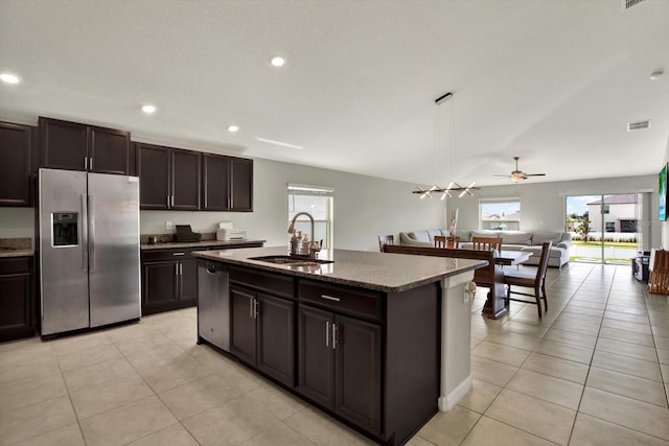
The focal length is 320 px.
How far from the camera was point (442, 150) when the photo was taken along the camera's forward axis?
6.62m

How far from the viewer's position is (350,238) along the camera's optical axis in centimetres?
731

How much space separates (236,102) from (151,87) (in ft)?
2.84

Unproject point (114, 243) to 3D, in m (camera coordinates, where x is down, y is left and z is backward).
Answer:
(0.24, 2.49, -3.60)

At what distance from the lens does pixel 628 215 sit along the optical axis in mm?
8391

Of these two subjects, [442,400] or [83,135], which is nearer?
[442,400]

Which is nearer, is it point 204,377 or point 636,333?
point 204,377

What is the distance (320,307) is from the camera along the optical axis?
6.33 feet

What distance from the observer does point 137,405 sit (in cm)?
209

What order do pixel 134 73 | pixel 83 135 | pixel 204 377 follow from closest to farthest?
pixel 204 377 → pixel 134 73 → pixel 83 135

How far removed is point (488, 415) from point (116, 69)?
3.96 m

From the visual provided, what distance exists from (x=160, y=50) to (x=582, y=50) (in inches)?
172

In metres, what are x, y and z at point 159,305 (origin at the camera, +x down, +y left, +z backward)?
(1.06, 2.24, -4.07)

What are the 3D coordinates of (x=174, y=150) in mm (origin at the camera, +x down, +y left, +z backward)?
(-976, 2171, -4305)

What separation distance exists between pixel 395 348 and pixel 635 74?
483cm

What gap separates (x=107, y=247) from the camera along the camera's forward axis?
355 cm

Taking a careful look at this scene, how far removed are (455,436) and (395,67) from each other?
330 centimetres

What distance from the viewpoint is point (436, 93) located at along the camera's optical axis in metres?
4.20

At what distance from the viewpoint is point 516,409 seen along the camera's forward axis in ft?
6.63

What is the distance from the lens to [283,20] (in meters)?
2.56

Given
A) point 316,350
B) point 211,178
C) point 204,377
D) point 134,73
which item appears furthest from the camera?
point 211,178

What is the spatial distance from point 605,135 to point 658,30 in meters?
3.32

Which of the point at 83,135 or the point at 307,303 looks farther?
the point at 83,135
